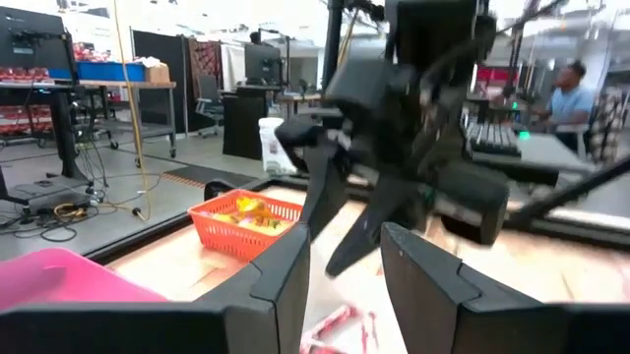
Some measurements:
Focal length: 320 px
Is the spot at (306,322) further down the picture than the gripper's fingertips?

Yes.

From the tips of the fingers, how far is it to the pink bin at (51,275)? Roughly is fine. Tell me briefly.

356 millimeters.

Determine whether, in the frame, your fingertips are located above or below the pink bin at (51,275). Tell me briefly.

In the frame, the fingertips are above the pink bin at (51,275).

